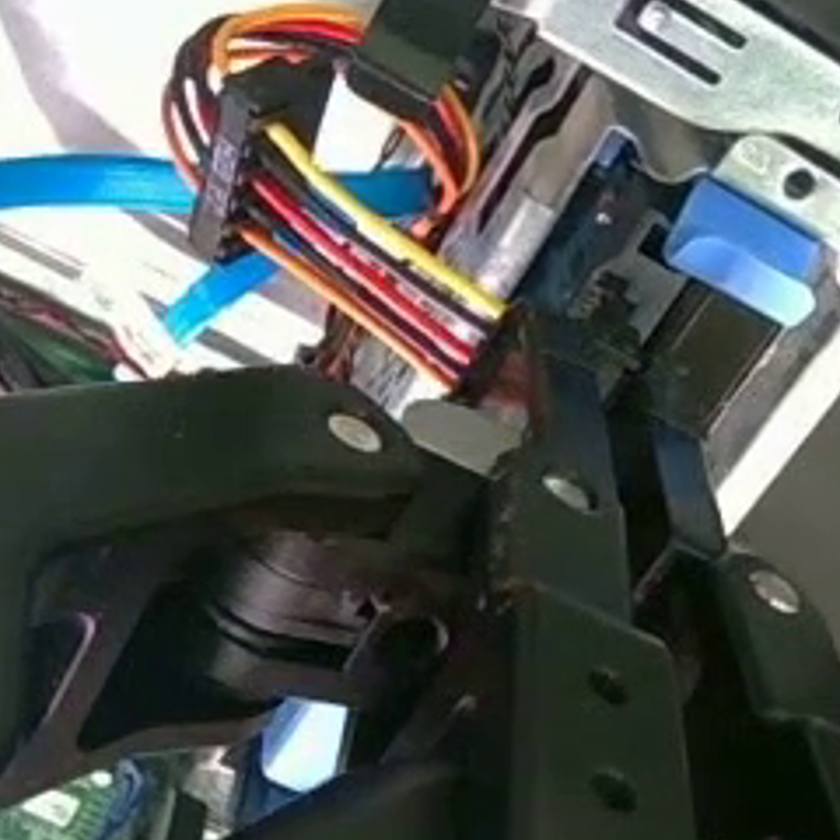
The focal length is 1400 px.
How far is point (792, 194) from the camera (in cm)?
14.8
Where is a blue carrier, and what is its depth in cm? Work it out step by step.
Location: (736, 250)
Edges: (678, 215), (813, 287)
Apparent size = √((813 - 678)² + (287 - 215)²) = 153 px
True size ≈ 1.7 cm
Distance from the camera = focal length · true size / apparent size = 1400 · 1.7 / 153 = 15.6 cm
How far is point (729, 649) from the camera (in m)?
0.116
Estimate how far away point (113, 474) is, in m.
0.092
